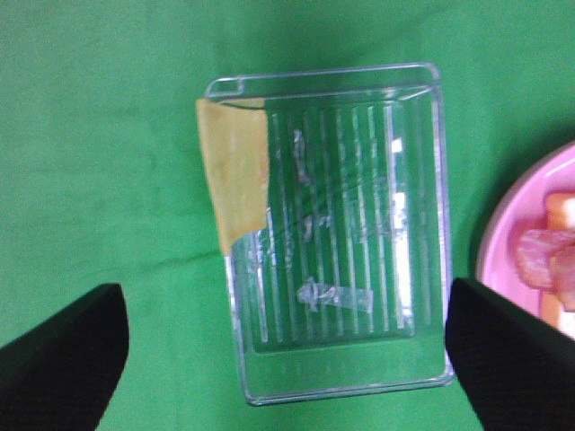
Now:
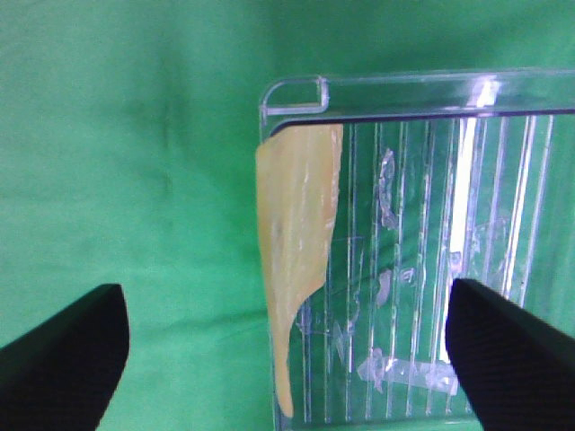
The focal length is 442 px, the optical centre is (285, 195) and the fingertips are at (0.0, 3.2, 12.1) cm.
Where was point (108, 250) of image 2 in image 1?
[116, 207]
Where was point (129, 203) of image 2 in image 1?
[130, 174]
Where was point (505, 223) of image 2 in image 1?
[385, 179]
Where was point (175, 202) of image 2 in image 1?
[160, 172]
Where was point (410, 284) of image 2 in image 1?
[326, 226]
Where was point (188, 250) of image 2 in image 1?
[170, 207]
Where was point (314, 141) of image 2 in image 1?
[245, 120]
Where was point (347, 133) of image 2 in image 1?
[269, 121]
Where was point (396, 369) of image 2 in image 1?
[326, 294]
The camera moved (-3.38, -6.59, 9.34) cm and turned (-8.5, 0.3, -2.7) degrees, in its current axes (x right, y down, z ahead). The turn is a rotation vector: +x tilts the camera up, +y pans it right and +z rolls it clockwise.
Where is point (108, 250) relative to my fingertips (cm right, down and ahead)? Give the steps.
In image 1: (116, 207)
Lens distortion: small
With the camera's turn undone = (116, 207) rotated by (8.5, -0.3, 2.7) degrees = (113, 133)
Disparity in y = 133 - 250 = -117 px
Pixels from centre = 133 - 195 = -62 px
Depth = (focal length * move down - pixels from centre * move ahead) / disparity = (442 * (-6.59) - (-62) * 9.34) / (-117) = (-2912.78 - (-579.08)) / (-117) = -2333.7 / (-117) = 19.9 cm
Right of the camera = (x - centre x) * depth / focal length = (108 - 285) * 19.9 / 442 = -8.0 cm
Down from the camera = (y - centre y) * depth / focal length = (250 - 195) * 19.9 / 442 = 2.5 cm
Offset = (right, down, depth) - fingertips = (-8.0, 2.5, 19.9) - (0.0, 3.2, 12.1) = (-8.0, -0.7, 7.8) cm
Between the fingers? no
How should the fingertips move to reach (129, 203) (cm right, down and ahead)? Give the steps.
In image 1: (130, 174)
Lens distortion: small
With the camera's turn undone = (130, 174) rotated by (8.5, -0.3, 2.7) degrees = (127, 100)
Disparity in y = 100 - 203 = -103 px
Pixels from centre = 100 - 195 = -95 px
Depth = (focal length * move down - pixels from centre * move ahead) / disparity = (442 * (-6.59) - (-95) * 9.34) / (-103) = (-2912.78 - (-887.3)) / (-103) = -2025.48 / (-103) = 19.7 cm
Right of the camera = (x - centre x) * depth / focal length = (129 - 285) * 19.7 / 442 = -7.0 cm
Down from the camera = (y - centre y) * depth / focal length = (203 - 195) * 19.7 / 442 = 0.4 cm
Offset = (right, down, depth) - fingertips = (-7.0, 0.4, 19.7) - (0.0, 3.2, 12.1) = (-7.0, -2.8, 7.6) cm
Between the fingers? no
